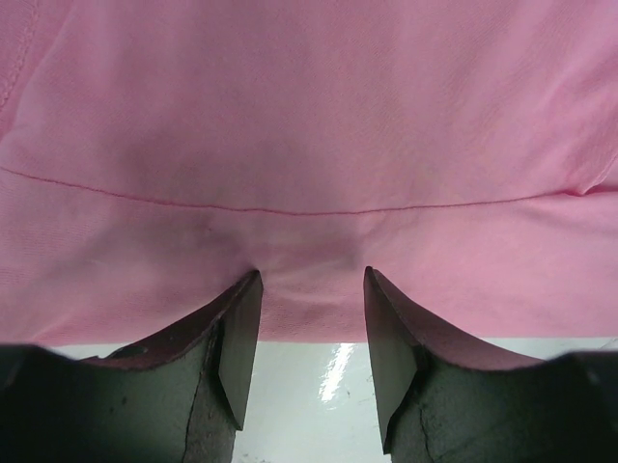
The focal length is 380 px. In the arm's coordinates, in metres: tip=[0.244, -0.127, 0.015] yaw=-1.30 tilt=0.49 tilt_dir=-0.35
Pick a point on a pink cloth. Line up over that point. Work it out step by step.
Pink cloth: pixel (191, 144)
Where the gripper would land: (303, 268)
Offset right in the picture ≈ -0.037 m
Offset up in the picture ≈ 0.055 m
Picture right, in the arm's axes = (cos(yaw), sin(yaw)) = (cos(-1.30), sin(-1.30)) = (0.267, -0.964)
Picture up, in the arm's axes = (-sin(yaw), cos(yaw)) = (0.964, 0.267)
Move = offset right × picture right + offset up × picture up = -0.037 × (0.267, -0.964) + 0.055 × (0.964, 0.267) = (0.043, 0.050) m
New position = tip + move = (0.244, -0.127) + (0.043, 0.050) = (0.287, -0.077) m
Length of the move = √(0.043² + 0.050²) = 0.066 m
Lined up before moving (within 0.02 m)? 0.066 ≥ 0.02, so no
